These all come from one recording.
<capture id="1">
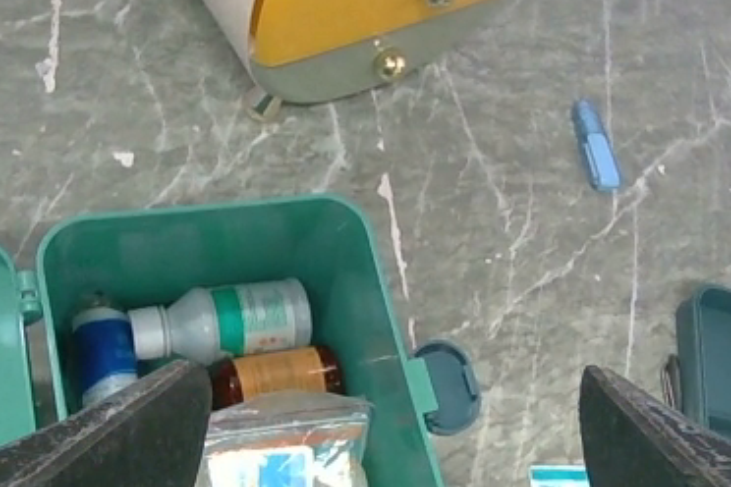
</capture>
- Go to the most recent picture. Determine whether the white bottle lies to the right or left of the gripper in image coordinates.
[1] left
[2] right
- 1
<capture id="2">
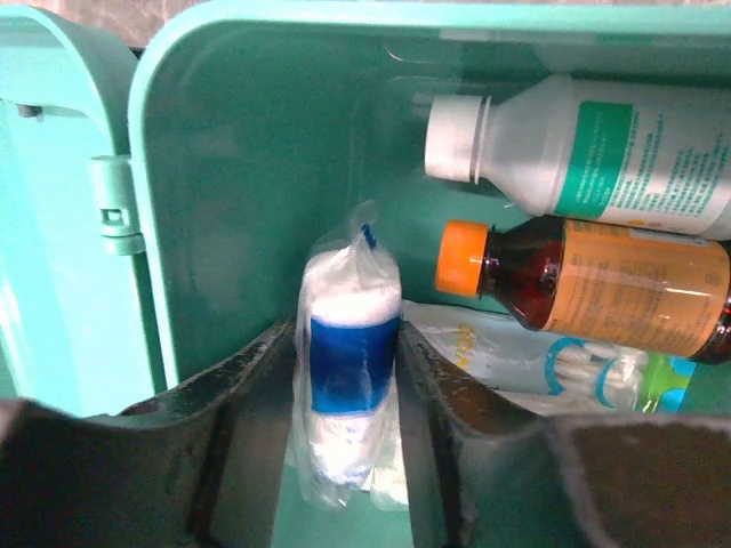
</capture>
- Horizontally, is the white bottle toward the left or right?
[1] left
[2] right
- 2
